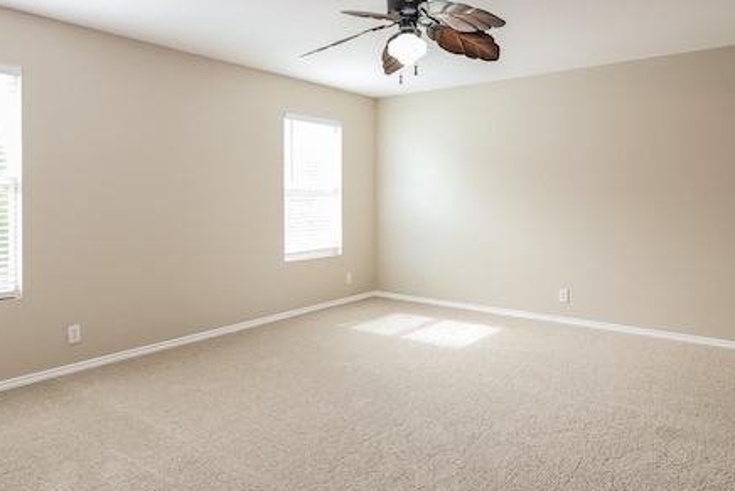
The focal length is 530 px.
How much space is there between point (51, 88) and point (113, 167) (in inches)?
26.9

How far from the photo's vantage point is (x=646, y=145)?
467cm

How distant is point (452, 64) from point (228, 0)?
2.22m

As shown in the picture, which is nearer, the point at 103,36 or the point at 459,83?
the point at 103,36

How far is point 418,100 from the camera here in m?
6.08

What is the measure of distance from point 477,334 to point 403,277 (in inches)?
67.6

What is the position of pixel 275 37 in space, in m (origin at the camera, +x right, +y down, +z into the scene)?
(-0.71, -1.60, 4.00)

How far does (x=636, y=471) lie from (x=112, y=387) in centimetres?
311

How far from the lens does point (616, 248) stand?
4.91m

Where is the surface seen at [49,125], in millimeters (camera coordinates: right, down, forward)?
(-2190, -832, 3634)

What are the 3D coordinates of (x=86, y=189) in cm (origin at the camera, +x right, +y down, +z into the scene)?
(-204, -41, 387)

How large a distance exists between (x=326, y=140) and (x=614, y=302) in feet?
11.1

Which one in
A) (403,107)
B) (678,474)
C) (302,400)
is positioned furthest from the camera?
(403,107)

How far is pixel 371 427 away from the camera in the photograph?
2975 mm

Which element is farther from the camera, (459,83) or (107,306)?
(459,83)

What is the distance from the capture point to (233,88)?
15.9 ft

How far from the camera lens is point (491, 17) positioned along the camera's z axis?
2.64 meters

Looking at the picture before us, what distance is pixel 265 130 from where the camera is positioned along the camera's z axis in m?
5.17

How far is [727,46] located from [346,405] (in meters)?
4.10

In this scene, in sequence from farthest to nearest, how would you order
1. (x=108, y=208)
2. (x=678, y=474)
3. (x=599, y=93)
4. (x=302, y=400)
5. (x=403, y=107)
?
1. (x=403, y=107)
2. (x=599, y=93)
3. (x=108, y=208)
4. (x=302, y=400)
5. (x=678, y=474)

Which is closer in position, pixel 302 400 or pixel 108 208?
pixel 302 400

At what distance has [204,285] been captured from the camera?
4752 millimetres

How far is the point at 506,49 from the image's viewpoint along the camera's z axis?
428cm
